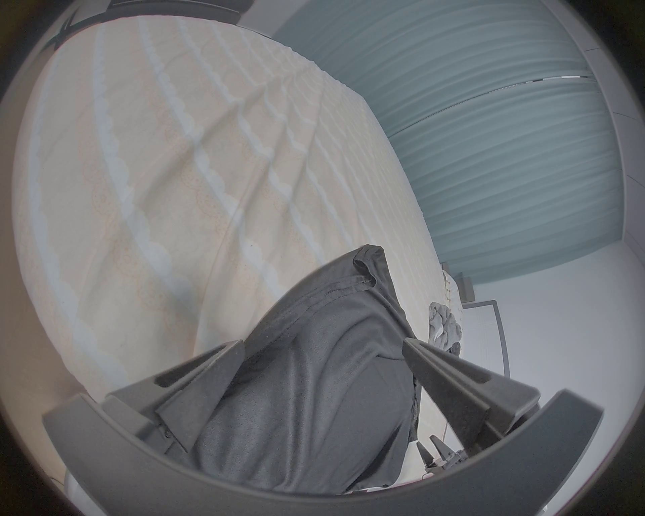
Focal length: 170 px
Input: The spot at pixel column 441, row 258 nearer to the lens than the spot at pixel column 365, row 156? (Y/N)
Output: N
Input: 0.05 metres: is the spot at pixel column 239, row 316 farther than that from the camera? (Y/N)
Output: Y
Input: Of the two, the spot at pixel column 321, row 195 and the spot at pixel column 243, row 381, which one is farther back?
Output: spot at pixel column 321, row 195
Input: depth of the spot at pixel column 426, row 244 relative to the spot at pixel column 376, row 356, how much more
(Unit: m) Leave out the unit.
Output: 0.656
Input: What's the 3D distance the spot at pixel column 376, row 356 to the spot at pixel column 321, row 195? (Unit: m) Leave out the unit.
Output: 0.267
